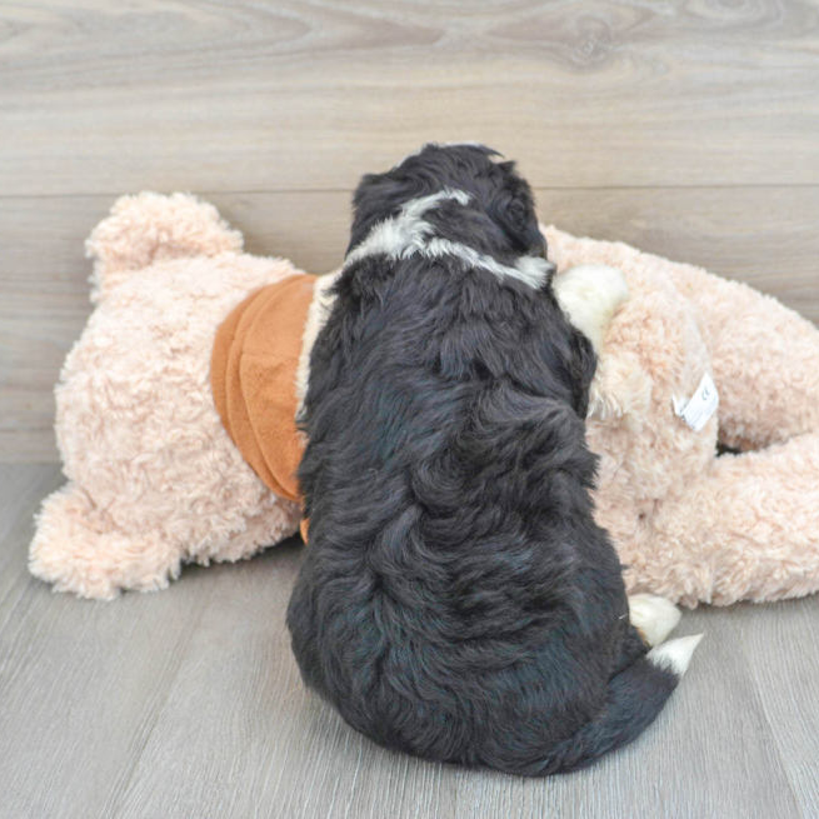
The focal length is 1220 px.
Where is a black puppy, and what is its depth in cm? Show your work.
Position in the image: (463, 490)
Opposite edges: (413, 155), (508, 770)
Span in pixels = √((508 - 413)² + (770 - 155)²) = 622 px
True span ≈ 33.0 cm
Distance from the camera = focal length · true span / span in pixels = 1220 · 33.0 / 622 = 64.7 cm
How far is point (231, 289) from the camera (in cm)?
85.4
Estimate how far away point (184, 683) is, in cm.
75.5
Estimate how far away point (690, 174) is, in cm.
88.2
